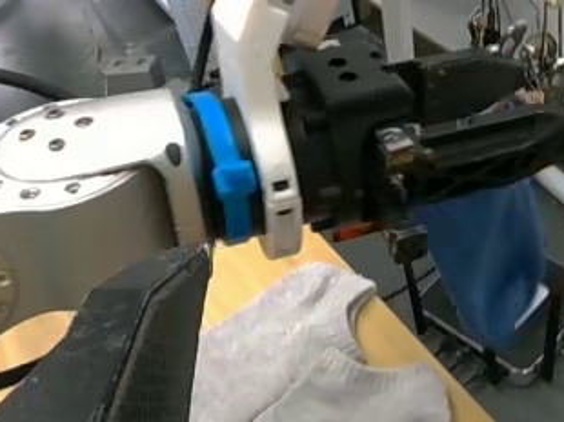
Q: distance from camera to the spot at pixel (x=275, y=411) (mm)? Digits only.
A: 417
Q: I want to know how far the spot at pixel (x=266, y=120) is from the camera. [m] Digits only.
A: 0.223
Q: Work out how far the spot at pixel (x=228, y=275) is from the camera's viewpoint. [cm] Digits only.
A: 50.4
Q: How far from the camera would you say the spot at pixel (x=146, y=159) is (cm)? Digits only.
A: 21.4
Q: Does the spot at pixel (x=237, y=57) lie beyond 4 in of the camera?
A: yes
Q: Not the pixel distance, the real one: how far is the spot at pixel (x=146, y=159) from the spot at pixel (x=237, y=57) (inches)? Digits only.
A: 1.6
